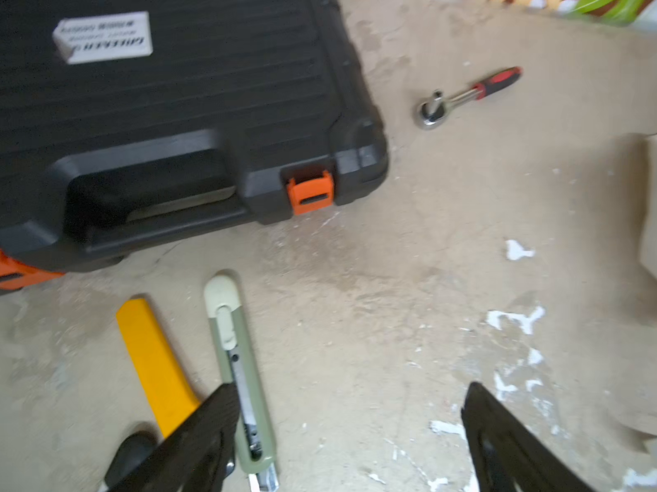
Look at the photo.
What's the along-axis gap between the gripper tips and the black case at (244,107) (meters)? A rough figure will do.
0.17m

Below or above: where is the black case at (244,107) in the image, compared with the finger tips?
Above

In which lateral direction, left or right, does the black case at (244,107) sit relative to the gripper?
Left

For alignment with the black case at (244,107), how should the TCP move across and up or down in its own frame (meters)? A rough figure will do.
Left by 0.08m; up by 0.08m

